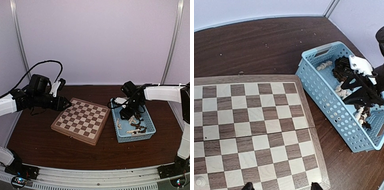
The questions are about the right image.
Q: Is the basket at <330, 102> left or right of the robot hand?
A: Right
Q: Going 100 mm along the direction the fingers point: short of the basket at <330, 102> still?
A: Yes
